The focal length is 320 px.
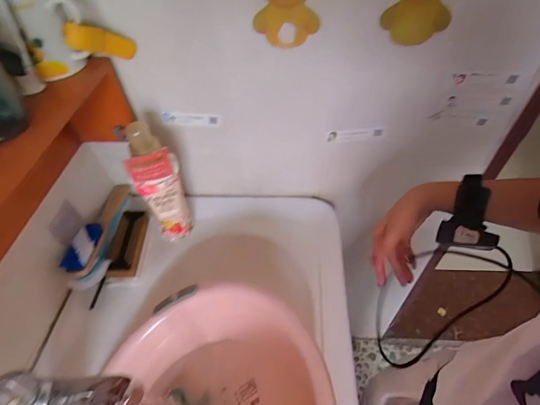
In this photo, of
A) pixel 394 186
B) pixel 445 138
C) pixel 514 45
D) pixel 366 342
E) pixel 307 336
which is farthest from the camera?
pixel 366 342

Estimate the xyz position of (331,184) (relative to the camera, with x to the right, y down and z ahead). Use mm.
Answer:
(126, -36, 662)

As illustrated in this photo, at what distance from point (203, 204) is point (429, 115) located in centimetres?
45.9

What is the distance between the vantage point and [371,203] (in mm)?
681

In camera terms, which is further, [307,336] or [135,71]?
[135,71]

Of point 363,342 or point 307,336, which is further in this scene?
point 363,342

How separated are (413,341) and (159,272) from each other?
1097 mm

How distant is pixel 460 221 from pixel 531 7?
29.2cm

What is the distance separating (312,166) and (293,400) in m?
0.40

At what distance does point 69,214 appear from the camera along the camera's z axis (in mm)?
560

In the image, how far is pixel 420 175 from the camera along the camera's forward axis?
2.050 feet

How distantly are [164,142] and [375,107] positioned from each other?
0.38m

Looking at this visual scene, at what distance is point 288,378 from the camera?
48.9cm

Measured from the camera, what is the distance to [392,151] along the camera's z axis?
582 mm

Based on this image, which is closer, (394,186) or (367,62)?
(367,62)

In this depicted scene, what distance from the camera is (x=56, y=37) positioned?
39.7cm

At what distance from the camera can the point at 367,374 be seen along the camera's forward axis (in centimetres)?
122.1

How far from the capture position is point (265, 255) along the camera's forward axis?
25.80 inches

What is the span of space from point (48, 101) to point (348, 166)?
19.33 inches

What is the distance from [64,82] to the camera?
1.434 ft

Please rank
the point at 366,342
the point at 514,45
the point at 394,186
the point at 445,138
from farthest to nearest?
the point at 366,342 > the point at 394,186 > the point at 445,138 > the point at 514,45

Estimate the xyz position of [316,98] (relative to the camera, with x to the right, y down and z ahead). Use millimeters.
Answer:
(74, -166, 513)

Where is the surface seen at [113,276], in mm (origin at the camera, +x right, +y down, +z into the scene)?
(-277, 130, 569)
